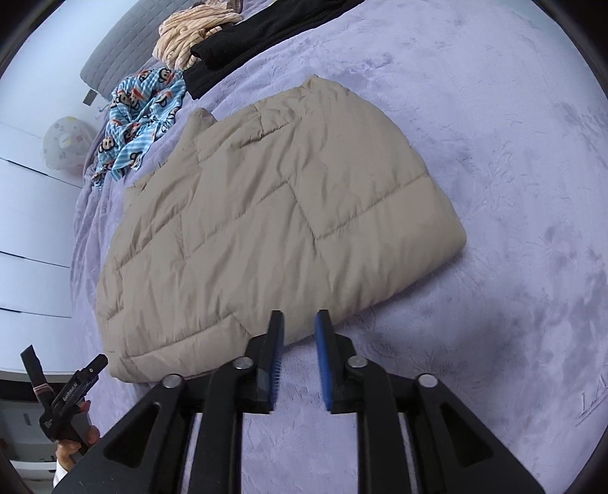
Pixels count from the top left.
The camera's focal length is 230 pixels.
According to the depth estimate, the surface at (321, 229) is 15 cm from the camera.
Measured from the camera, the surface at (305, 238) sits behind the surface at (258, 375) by 8 cm.
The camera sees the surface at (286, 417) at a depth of 20 cm.
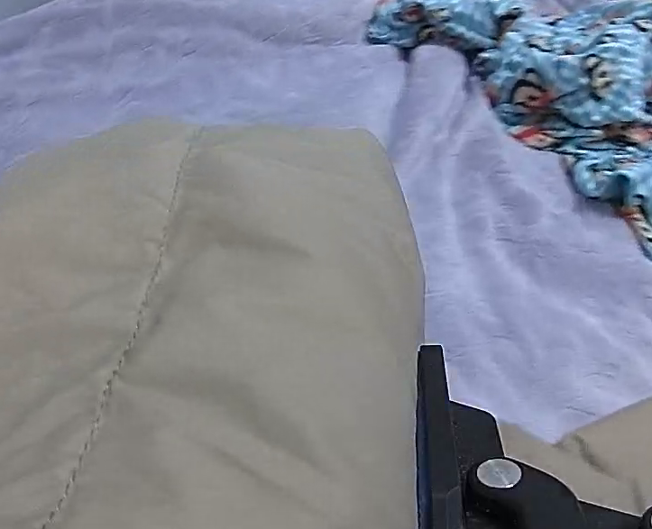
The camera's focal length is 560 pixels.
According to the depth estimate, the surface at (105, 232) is 15 cm from the camera.
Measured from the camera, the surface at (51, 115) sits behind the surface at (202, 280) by 24 cm.
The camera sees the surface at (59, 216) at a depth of 15 cm.
